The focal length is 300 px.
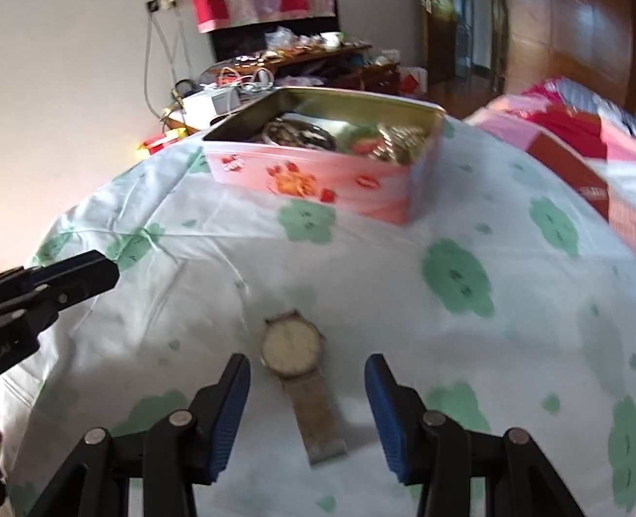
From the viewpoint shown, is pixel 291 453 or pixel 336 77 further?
pixel 336 77

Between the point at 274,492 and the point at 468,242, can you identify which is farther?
the point at 468,242

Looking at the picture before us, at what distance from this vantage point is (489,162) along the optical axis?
0.868 feet

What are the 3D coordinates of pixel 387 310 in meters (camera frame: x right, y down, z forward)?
(0.039, 0.029, 0.163)

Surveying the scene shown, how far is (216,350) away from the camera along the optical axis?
15.3 cm

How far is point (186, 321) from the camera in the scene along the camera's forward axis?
0.17 meters

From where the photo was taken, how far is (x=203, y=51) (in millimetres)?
1189

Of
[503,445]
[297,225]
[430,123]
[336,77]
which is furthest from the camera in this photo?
[336,77]

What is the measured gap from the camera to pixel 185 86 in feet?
4.06

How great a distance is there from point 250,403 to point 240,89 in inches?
53.82

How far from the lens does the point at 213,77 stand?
1298 millimetres

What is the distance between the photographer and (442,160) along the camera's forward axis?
0.899 ft

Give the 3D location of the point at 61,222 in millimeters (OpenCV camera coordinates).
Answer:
(-314, -54, 267)

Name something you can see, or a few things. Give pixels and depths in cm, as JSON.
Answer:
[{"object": "watch", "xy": [299, 366], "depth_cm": 13.5}]

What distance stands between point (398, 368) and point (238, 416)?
0.272 ft

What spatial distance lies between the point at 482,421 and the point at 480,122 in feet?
2.00

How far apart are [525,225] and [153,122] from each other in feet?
5.20

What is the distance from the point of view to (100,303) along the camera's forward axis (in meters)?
0.18
